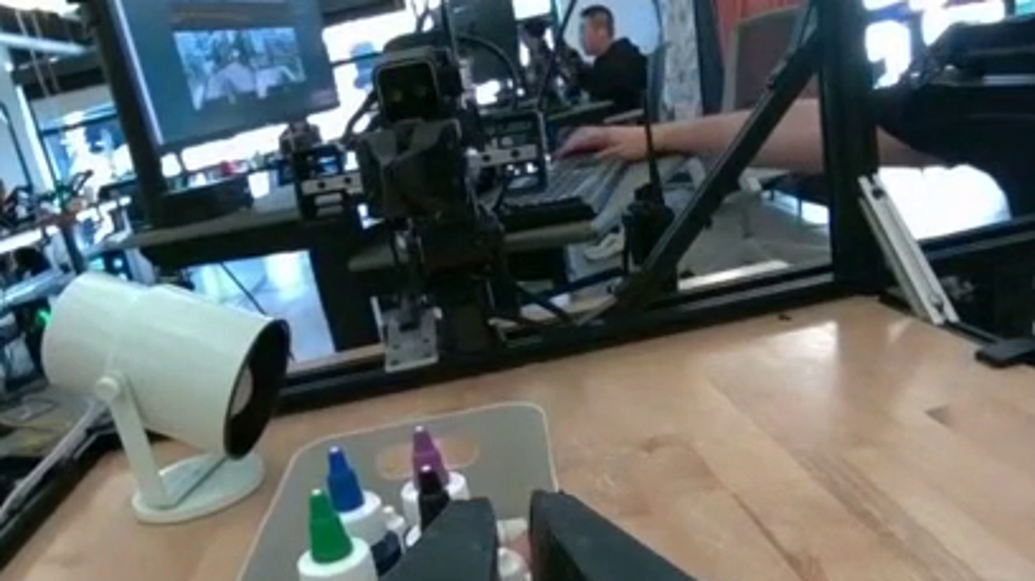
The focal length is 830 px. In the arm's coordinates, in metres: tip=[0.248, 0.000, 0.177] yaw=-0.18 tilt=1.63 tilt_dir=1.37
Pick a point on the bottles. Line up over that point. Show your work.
Bottles: pixel (331, 526)
Going straight down, the gripper lands: below the picture
Offset right in the picture ≈ -0.066 m
Offset up in the picture ≈ 0.185 m
Picture right, in the arm's axes = (cos(yaw), sin(yaw)) = (cos(-0.18), sin(-0.18)) = (0.984, -0.179)
Picture up, in the arm's axes = (-sin(yaw), cos(yaw)) = (0.179, 0.984)
Move = offset right * picture right + offset up * picture up = -0.066 * (0.984, -0.179) + 0.185 * (0.179, 0.984) = (-0.032, 0.194) m
New position = tip + move = (0.248, 0.000) + (-0.032, 0.194) = (0.216, 0.194) m
Distance to move = sqrt((-0.032)^2 + 0.194^2) = 0.197 m
Lined up before the move (within 0.02 m)? 0.197 >= 0.02, so no
